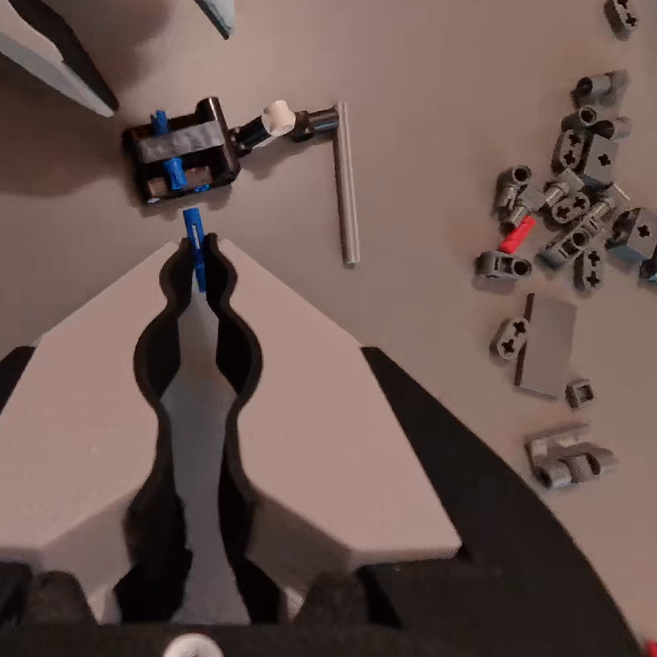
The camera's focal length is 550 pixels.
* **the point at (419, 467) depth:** 80 millimetres
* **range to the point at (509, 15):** 216 millimetres
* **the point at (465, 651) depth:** 62 millimetres
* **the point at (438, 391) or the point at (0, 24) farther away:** the point at (438, 391)
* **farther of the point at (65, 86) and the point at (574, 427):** the point at (574, 427)
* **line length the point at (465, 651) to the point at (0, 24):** 151 millimetres
